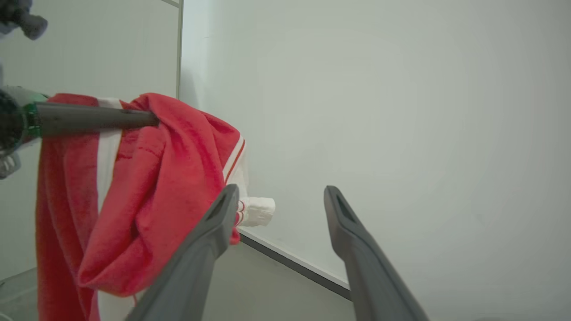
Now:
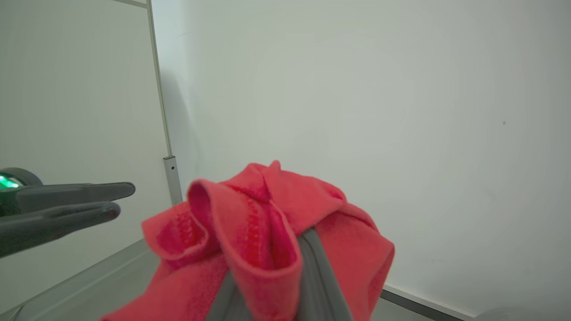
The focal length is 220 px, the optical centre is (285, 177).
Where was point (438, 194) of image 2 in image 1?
[417, 208]
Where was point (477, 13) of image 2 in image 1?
[466, 56]
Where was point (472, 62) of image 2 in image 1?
[458, 97]
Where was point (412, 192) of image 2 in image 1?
[395, 204]
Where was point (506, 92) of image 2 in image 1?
[483, 125]
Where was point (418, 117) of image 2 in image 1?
[408, 138]
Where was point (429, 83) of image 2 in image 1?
[420, 109]
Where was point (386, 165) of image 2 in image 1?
[375, 177]
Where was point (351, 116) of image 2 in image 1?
[348, 129]
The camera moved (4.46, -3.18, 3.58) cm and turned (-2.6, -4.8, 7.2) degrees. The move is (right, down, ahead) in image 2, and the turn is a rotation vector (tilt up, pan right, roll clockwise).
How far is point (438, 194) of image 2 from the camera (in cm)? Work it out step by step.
Match in image 1: (417, 208)
Lens distortion: small
Corrected for the turn = (417, 208) rotated by (2.6, 4.8, -7.2) degrees = (445, 181)
Shift in y = 181 - 194 = -13 px
Pixels from centre = 181 - 177 = 4 px
Depth = (focal length * move down - pixels from centre * move ahead) / shift = (220 * (-3.18) - 4 * 3.58) / (-13) = (-699.6 - 14.32) / (-13) = -713.92 / (-13) = 54.9 cm
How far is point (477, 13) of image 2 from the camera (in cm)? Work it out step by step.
Match in image 1: (466, 56)
Lens distortion: too large to triangulate
Depth by eye: about 40.6 cm
